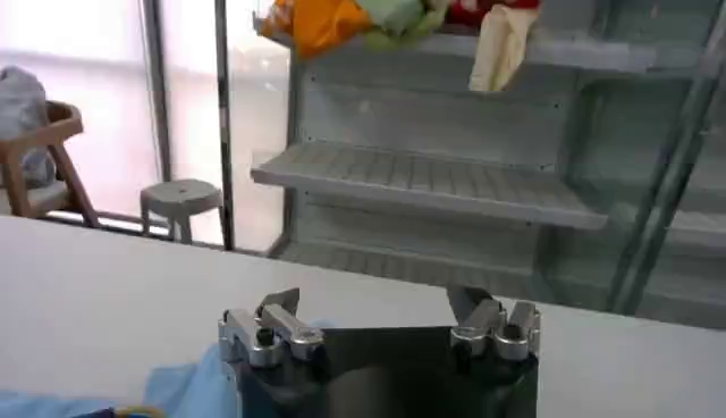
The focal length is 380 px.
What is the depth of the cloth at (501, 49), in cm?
79.2
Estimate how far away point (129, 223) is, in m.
1.89
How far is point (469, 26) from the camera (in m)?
0.83
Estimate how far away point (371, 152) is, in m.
1.25
